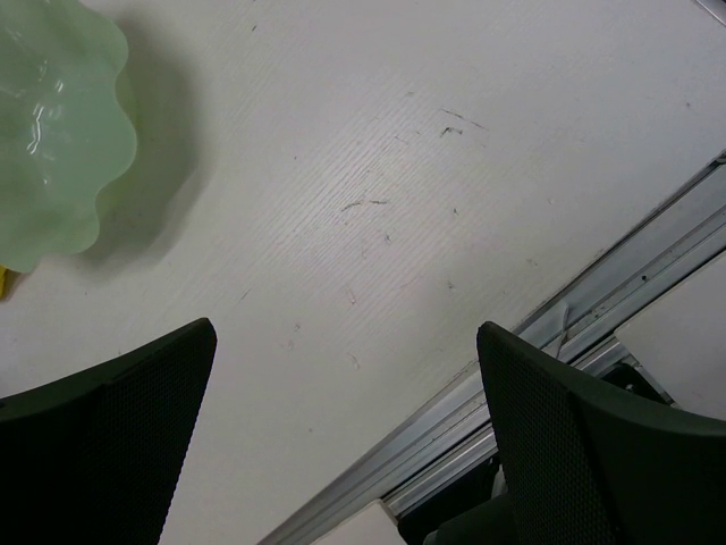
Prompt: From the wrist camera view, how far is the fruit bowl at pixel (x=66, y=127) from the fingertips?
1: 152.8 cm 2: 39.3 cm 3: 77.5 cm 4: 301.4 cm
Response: 2

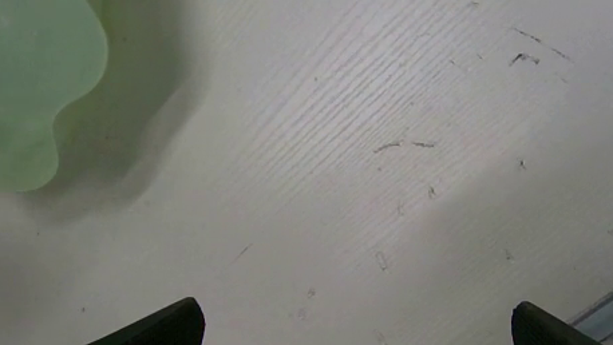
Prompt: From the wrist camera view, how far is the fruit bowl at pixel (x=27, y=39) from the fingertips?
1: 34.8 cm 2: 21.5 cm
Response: 1

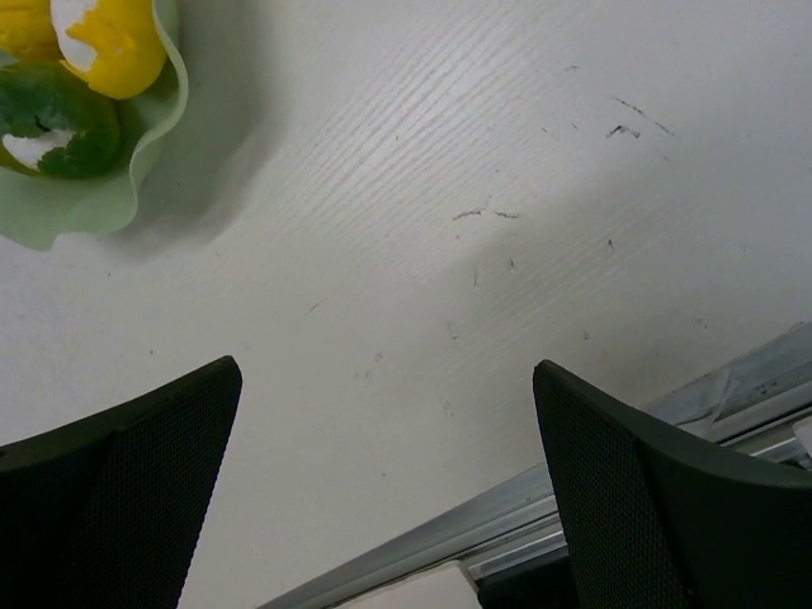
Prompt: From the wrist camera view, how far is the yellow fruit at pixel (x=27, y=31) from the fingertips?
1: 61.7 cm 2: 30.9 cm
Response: 2

